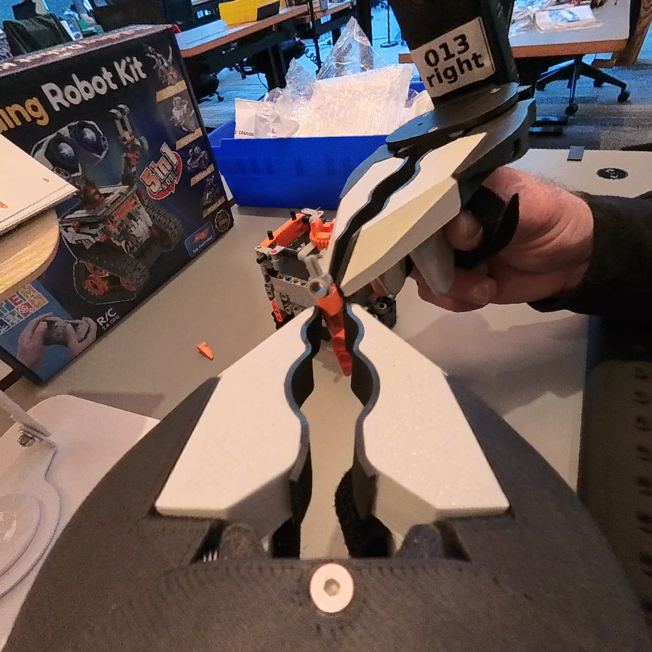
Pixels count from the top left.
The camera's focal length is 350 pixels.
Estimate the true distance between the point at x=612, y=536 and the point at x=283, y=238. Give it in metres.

0.299

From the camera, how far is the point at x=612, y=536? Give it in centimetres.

17.7

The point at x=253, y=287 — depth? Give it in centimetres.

42.0

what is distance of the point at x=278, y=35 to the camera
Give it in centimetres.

241.5

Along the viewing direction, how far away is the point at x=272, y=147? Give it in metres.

0.477

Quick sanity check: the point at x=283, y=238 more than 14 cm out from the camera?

Yes.

